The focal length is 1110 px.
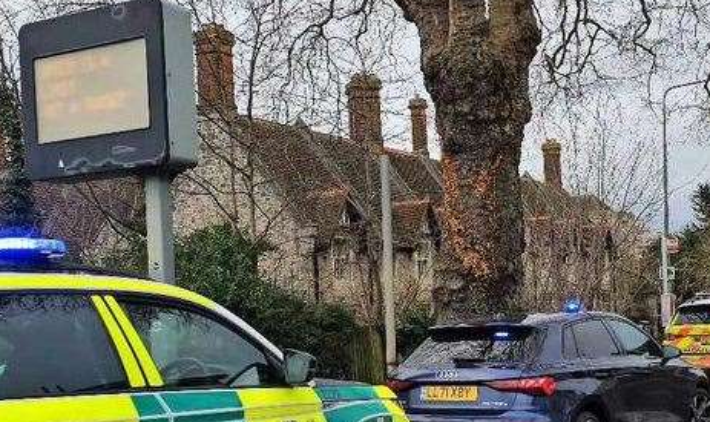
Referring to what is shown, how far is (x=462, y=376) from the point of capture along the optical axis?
8.91m

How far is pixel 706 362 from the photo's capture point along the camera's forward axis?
18.6 metres

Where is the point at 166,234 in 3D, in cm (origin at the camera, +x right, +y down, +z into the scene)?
(-137, 17, 814)

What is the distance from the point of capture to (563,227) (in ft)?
81.6

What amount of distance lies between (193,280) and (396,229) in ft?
56.5

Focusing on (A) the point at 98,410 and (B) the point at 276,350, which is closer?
(A) the point at 98,410

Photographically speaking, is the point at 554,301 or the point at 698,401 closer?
the point at 698,401

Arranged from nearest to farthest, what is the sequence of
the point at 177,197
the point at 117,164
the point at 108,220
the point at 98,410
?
the point at 98,410
the point at 117,164
the point at 108,220
the point at 177,197

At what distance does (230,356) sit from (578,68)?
53.9 feet

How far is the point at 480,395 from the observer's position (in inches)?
346

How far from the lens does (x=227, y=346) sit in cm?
561

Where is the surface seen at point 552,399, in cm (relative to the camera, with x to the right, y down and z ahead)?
(155, 148, 867)

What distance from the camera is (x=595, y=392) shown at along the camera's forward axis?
9235 mm

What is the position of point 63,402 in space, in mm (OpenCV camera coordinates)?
(-1148, 755, 4418)

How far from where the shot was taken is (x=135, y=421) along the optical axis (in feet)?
15.2

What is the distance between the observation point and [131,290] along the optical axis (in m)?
5.09

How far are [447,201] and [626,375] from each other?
14.0 feet

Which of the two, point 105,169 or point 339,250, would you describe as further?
point 339,250

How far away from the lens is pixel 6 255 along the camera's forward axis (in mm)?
4805

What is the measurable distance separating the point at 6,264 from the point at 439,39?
1037 cm

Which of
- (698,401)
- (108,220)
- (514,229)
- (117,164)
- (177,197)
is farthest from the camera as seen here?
(177,197)

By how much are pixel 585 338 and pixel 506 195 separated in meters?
3.99

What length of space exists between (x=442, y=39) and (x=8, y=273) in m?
10.4
